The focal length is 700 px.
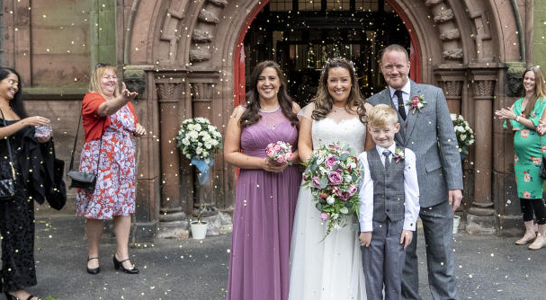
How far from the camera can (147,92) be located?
8.76 m

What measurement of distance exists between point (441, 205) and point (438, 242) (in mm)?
265

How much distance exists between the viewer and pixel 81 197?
714cm

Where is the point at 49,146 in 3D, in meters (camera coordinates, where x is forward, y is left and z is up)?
(6.55, 1.97, 0.03)

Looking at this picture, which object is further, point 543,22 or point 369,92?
point 369,92

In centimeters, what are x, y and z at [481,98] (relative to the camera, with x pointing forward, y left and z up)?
(865, -263, 65)

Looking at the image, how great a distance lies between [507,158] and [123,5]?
5076mm

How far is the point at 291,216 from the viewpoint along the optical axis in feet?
17.8

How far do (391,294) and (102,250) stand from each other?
442 cm

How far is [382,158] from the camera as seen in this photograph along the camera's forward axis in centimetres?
474

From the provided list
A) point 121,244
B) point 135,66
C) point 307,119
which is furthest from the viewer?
point 135,66

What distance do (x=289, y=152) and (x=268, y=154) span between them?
0.15 meters

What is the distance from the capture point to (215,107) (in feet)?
31.0

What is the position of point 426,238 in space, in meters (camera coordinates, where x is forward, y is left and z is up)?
(5.16, -1.14, -0.66)

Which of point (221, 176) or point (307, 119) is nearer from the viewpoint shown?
point (307, 119)

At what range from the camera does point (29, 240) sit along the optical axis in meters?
6.43

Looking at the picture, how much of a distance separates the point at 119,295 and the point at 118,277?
61 centimetres

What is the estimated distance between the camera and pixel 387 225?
4758mm

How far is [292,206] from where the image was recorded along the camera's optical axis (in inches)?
213

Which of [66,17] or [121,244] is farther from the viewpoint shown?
[66,17]

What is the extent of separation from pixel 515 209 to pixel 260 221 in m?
4.43

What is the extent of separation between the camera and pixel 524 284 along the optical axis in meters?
6.21

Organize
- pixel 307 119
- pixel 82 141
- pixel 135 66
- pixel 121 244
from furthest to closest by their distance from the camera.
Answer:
pixel 82 141
pixel 135 66
pixel 121 244
pixel 307 119
